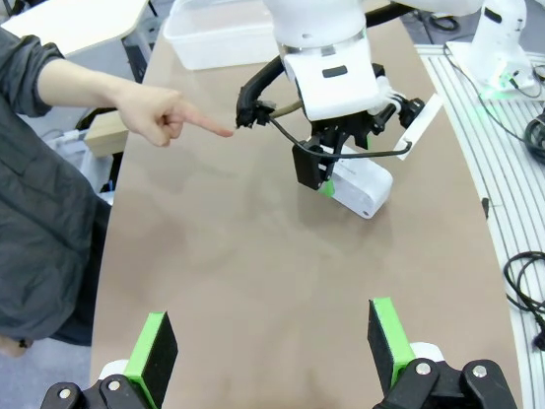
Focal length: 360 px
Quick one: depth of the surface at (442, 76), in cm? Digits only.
83.3
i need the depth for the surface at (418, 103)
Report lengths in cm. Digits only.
32.2
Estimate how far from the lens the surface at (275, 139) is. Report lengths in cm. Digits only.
59.6
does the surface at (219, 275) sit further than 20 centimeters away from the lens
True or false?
true
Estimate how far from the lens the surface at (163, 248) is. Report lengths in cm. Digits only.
51.5
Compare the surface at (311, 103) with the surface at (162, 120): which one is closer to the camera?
surface at (311, 103)
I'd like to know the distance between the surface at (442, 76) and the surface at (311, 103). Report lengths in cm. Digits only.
72.7
